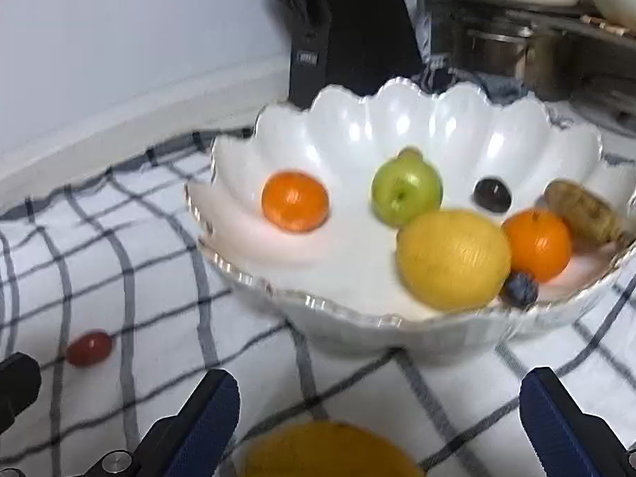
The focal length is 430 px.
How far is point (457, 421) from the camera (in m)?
0.193
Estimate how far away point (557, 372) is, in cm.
21.1
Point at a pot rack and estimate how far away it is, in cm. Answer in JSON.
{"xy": [547, 21], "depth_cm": 43.5}
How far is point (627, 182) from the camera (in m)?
0.242
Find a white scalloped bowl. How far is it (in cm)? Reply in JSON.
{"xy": [303, 125], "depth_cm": 34.2}
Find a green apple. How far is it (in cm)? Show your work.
Position in the image: (406, 190)
Endpoints: (374, 213), (434, 169)
Size in the image = √((434 − 374)² + (213 − 169)²) = 74 px
Actual size ≈ 5.0 cm
Depth = focal length × actual size ÷ size in the image = 430 × 5.0 ÷ 74 = 29.1 cm
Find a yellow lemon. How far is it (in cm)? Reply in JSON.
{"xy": [453, 258], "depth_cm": 20.8}
